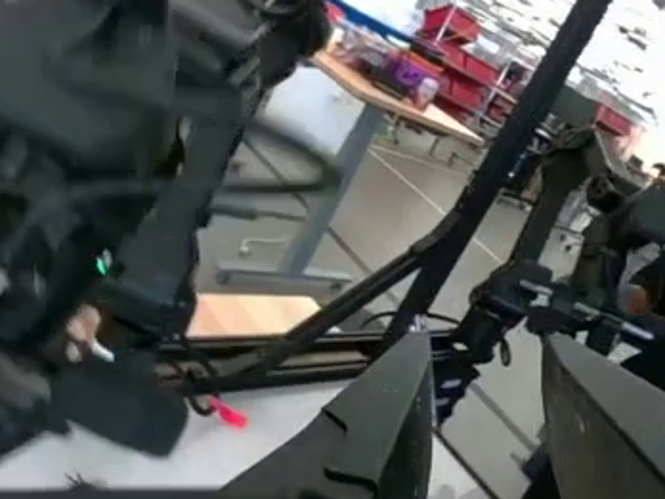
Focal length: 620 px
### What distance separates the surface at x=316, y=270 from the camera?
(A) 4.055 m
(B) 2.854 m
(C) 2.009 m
(B) 2.854 m

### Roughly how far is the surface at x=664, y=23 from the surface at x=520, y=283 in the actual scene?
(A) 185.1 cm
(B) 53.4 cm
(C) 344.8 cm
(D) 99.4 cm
(C) 344.8 cm

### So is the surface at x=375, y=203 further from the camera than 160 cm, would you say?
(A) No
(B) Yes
(B) Yes

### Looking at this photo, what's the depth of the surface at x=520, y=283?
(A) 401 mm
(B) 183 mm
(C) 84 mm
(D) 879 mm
(D) 879 mm

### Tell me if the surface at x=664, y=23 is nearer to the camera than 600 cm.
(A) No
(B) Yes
(B) Yes

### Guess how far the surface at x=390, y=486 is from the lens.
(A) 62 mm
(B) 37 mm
(A) 62 mm

